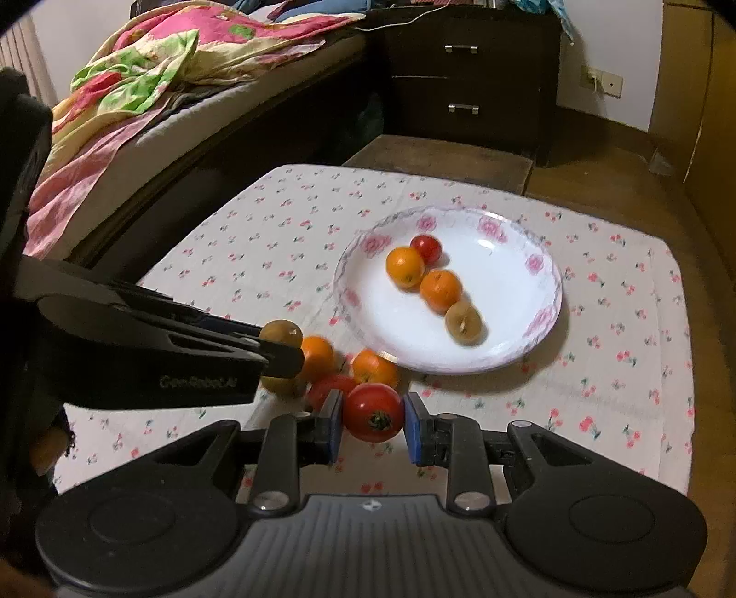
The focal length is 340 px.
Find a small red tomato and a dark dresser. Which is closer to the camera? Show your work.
Small red tomato: pixel (428, 245), depth ~ 29.4 cm
Dark dresser: pixel (466, 73), depth ~ 77.1 cm
Compare the depths: 29.4 < 77.1
Closer to the camera: small red tomato
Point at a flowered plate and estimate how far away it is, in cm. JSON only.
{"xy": [509, 277], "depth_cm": 28.5}
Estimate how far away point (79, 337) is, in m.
0.060
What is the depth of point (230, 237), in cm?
39.4
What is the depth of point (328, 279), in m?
0.324
